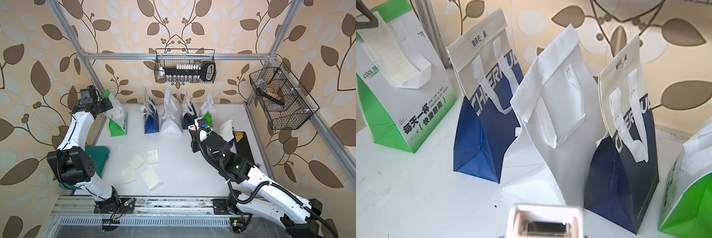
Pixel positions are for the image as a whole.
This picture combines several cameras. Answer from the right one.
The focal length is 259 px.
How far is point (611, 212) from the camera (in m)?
0.438
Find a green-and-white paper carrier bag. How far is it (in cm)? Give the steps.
Position in the image: (404, 103)
Opposite edges: (359, 99), (438, 55)
Size in the image = √((438 - 359)² + (99 - 55)²) = 90 px
Physical size ≈ 20.9 cm
Distance from the camera = focal length · physical size / size in the image = 259 · 20.9 / 90 = 60.1 cm
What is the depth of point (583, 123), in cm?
46.6
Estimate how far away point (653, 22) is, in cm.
53.7
